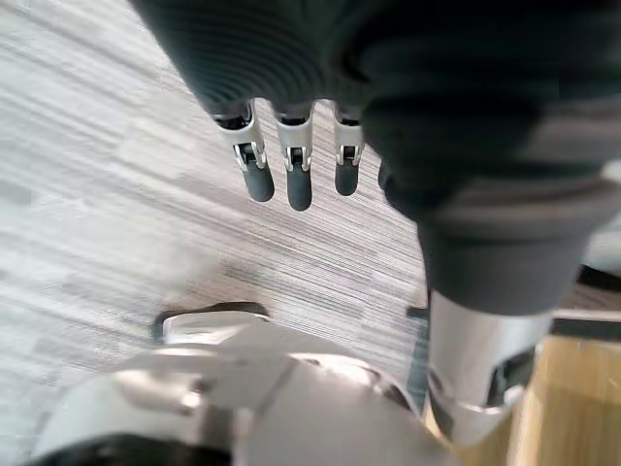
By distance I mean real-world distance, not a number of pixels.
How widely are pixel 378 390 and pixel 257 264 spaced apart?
458 mm

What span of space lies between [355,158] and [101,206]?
0.498m

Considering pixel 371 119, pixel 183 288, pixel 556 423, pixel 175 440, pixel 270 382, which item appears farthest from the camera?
pixel 183 288

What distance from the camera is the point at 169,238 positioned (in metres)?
0.513

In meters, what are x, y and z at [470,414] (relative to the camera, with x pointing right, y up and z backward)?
(0.040, -0.046, -0.078)

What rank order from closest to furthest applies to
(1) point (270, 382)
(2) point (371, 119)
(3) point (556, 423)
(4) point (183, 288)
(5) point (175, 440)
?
1. (2) point (371, 119)
2. (5) point (175, 440)
3. (1) point (270, 382)
4. (3) point (556, 423)
5. (4) point (183, 288)

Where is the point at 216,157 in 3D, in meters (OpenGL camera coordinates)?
(-0.194, 0.160, -0.561)

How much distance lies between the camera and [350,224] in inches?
25.23

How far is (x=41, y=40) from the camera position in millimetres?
488

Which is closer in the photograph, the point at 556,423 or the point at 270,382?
the point at 270,382

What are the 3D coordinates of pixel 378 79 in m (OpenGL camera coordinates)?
(0.013, 0.034, -0.061)

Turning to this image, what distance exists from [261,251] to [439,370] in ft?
1.661

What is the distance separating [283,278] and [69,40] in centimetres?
56.1

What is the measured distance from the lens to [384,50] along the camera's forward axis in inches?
2.21

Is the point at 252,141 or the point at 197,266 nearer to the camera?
the point at 252,141

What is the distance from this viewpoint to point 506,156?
2.09 inches

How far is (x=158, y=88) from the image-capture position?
1.779ft

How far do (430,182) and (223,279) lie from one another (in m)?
0.517

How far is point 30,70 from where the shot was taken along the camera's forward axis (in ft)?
1.567

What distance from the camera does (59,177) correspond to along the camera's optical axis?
1.549ft

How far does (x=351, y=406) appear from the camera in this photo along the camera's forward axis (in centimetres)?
11.0

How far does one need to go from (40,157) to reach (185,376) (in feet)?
1.824

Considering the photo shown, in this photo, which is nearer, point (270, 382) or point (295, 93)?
point (295, 93)
